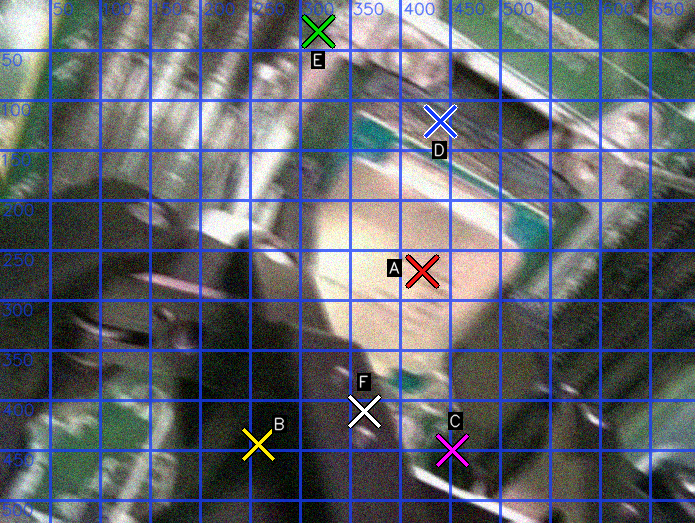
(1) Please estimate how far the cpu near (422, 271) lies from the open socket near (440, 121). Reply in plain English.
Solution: roughly 1.2 inches
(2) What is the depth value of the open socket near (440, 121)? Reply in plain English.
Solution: The open socket near (440, 121) sits about 5.9 inches away.
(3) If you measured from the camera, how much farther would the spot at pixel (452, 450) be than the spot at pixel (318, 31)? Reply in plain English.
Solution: About 2.0 inches further away.
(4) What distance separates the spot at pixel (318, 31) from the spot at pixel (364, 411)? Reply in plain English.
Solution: Approximately 3.6 inches.
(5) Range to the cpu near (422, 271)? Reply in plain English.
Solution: 5.8 inches or so.
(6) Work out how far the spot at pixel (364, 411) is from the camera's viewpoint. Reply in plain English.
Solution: Its depth is about 3.2 inches.
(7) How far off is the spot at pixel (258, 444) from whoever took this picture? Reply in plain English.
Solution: Roughly 3.3 inches from the viewpoint.
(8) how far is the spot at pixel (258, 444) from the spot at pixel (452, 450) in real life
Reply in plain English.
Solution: Around 4.9 inches, point to point.
